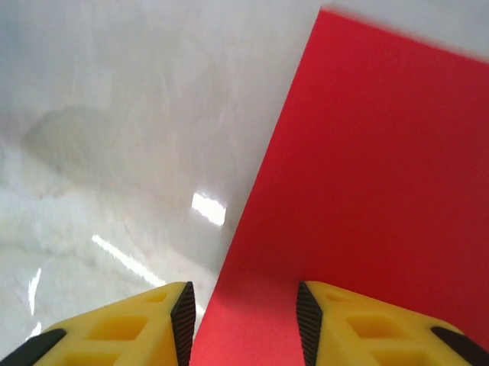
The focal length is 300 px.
1. What is the distance that the fingertips are from the red sheet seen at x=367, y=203?
A) 1.8 inches
B) 1.0 inches
C) 3.1 inches
A) 1.8 inches
